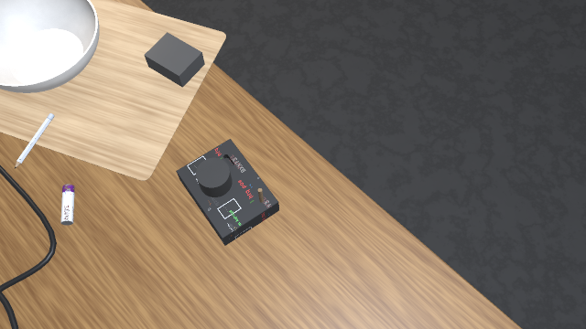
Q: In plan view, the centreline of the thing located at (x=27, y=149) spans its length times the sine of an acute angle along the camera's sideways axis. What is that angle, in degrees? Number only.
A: 23
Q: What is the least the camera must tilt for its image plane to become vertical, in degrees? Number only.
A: 62
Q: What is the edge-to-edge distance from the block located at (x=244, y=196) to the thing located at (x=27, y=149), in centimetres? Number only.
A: 20.1
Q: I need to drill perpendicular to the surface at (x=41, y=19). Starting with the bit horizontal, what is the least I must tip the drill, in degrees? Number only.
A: 48
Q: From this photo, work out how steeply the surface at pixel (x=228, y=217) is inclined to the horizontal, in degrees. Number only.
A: 0
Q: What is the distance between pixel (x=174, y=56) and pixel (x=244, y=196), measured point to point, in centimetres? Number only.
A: 23.8
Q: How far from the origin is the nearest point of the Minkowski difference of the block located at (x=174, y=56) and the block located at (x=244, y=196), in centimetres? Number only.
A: 12.2
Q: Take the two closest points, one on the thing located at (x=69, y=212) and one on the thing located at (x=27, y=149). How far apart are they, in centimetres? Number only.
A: 7.2
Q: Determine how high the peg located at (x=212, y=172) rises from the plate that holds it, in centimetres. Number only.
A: 2.7
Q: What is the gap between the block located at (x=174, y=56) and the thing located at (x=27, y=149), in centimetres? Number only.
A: 14.4
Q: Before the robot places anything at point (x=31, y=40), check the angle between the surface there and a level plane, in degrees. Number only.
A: 1
